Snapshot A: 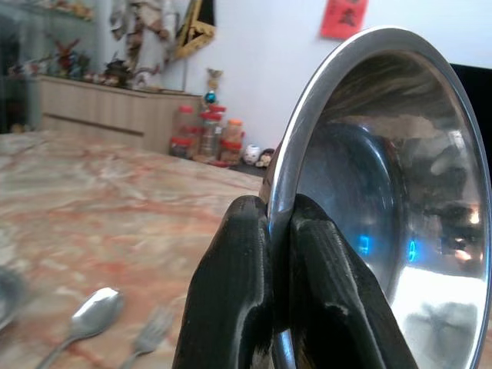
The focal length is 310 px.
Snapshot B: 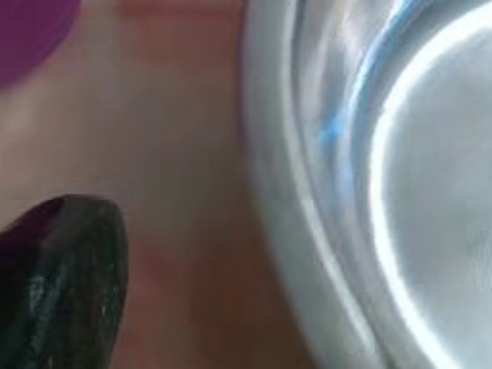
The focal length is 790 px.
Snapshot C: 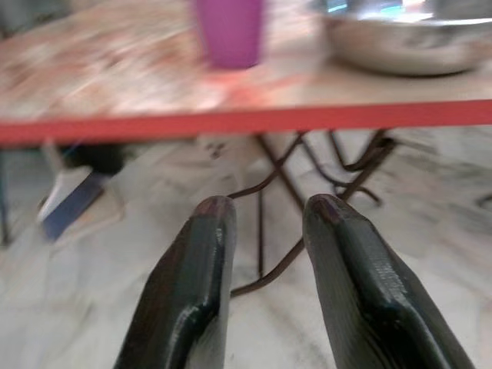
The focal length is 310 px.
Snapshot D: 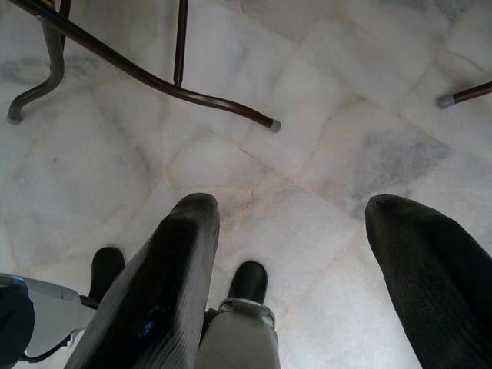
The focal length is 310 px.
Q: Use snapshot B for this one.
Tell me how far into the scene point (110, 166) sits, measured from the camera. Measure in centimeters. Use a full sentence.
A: The camera sees point (110, 166) at a depth of 15.1 centimetres.
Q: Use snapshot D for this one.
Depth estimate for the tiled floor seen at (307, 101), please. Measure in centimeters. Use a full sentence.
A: From the lens, the tiled floor seen at (307, 101) is about 70.7 centimetres away.
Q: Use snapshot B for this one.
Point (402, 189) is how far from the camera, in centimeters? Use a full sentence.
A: Judging by eye, point (402, 189) is 15.7 centimetres from the camera.
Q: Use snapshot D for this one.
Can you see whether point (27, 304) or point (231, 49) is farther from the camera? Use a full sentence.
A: Between point (27, 304) and point (231, 49), the object deeper in the scene is point (231, 49).
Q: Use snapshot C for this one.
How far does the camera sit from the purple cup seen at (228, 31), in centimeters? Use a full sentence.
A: The depth of the purple cup seen at (228, 31) is 25.5 centimetres.
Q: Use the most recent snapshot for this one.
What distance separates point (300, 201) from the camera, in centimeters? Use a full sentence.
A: Relative to the camera, point (300, 201) sits at a depth of 66.1 centimetres.
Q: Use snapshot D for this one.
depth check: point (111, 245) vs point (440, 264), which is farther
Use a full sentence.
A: Ranking point (111, 245) and point (440, 264) by depth, the farther comes out as point (111, 245).
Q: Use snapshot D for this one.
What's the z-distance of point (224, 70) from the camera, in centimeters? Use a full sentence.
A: Measured from the camera, point (224, 70) is 73.4 centimetres away.
